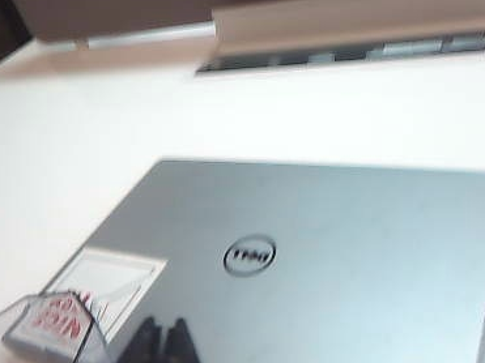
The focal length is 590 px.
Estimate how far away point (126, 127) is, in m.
0.747
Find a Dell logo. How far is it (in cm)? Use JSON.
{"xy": [250, 255], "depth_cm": 43.8}
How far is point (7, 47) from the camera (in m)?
3.179
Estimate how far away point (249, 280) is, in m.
0.416
